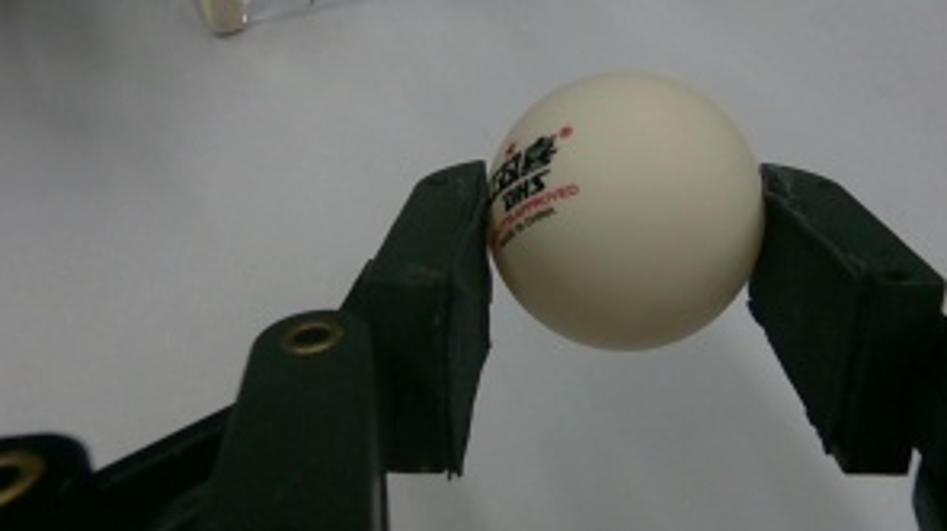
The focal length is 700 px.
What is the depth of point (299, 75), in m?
0.234
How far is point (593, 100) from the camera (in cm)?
7.8
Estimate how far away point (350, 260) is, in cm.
19.7
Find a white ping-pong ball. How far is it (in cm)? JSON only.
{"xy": [625, 235], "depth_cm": 7.1}
